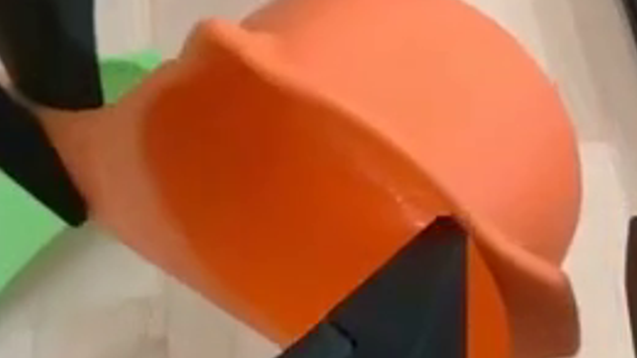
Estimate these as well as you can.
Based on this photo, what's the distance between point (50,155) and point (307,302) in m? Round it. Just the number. 0.06
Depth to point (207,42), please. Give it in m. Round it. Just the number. 0.12
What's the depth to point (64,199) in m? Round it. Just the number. 0.17
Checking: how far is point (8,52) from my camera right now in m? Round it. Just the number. 0.16
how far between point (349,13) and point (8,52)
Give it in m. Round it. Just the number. 0.07
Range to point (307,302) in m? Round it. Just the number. 0.15
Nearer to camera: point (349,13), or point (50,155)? point (349,13)
